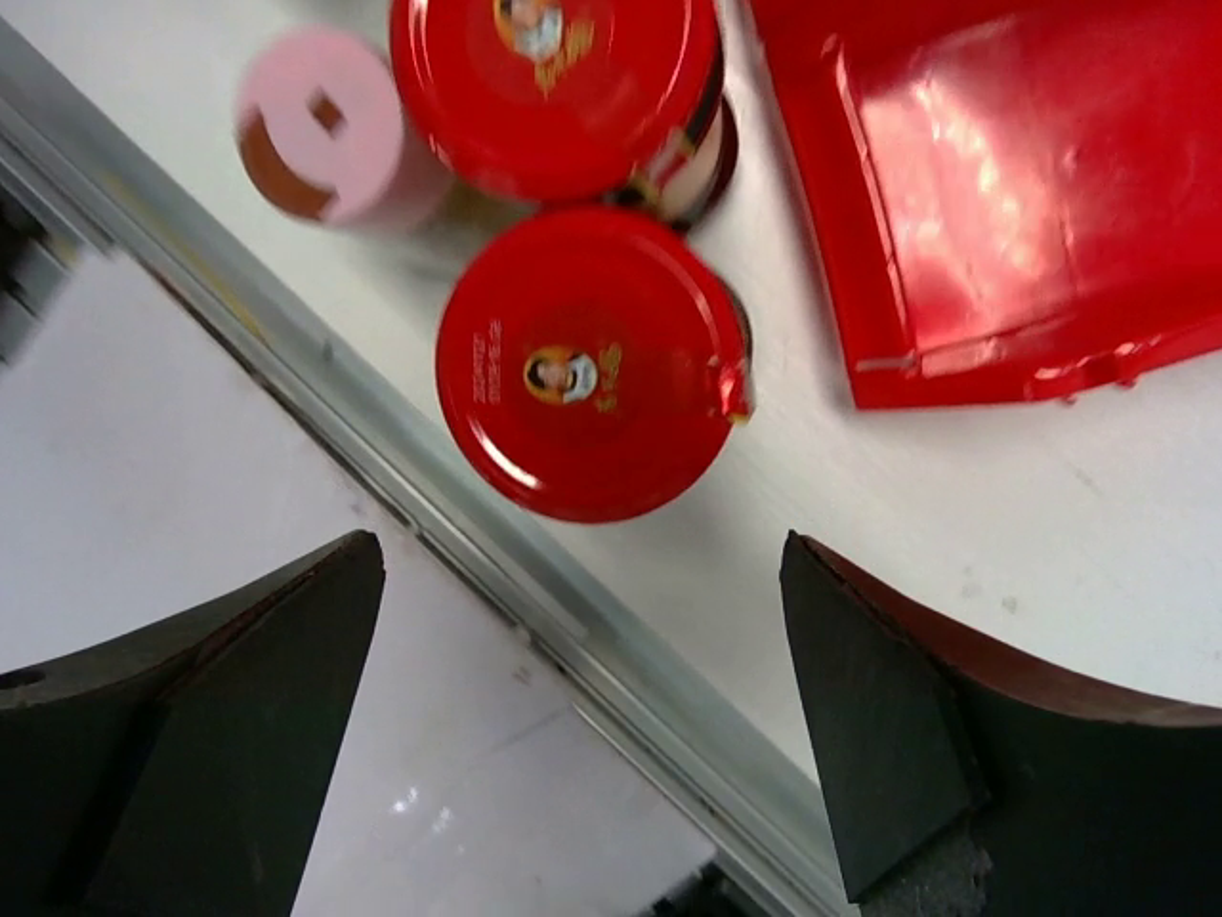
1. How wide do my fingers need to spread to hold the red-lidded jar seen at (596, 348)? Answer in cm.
6.4 centimeters.
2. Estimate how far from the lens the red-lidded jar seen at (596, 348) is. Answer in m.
0.153 meters.
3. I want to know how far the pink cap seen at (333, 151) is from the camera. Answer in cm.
18.6 centimeters.
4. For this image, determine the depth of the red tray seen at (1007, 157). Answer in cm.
24.7 centimeters.
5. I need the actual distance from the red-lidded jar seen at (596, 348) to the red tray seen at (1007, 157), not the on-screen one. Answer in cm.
18.2 centimeters.
